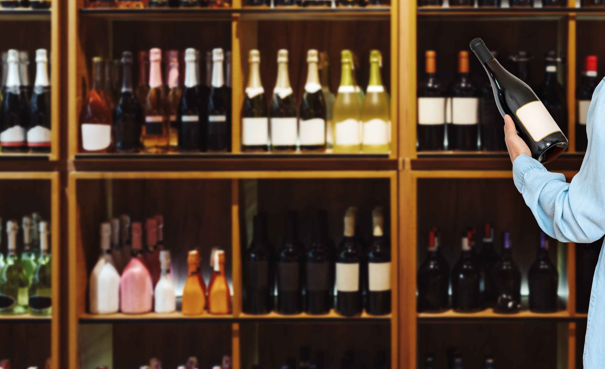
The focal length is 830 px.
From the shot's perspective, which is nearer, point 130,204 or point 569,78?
point 569,78

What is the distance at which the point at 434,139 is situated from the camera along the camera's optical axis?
252cm

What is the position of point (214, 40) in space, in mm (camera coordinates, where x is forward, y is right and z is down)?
(2913, -301, -499)

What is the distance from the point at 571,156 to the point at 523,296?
0.57 meters

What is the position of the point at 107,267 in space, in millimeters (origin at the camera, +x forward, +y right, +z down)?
(2698, -611, 263)

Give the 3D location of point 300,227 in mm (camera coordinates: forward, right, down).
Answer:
(2873, -4, 149)

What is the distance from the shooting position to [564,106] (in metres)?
2.58

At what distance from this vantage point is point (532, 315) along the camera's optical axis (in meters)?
2.50

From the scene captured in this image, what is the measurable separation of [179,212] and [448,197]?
94 cm

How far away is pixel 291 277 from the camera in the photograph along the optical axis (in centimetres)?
260

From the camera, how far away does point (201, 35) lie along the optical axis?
2.91 metres

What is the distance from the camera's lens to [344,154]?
99.1 inches

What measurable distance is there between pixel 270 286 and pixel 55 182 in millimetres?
727

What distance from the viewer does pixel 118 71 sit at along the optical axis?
9.13 feet

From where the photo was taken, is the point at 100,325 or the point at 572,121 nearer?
the point at 572,121

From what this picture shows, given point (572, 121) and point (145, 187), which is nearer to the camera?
point (572, 121)

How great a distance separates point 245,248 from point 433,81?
0.81m

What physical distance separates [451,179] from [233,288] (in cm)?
83

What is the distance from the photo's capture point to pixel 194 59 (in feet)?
8.67

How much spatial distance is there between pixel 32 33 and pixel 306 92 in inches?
40.3

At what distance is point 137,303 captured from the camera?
268 cm
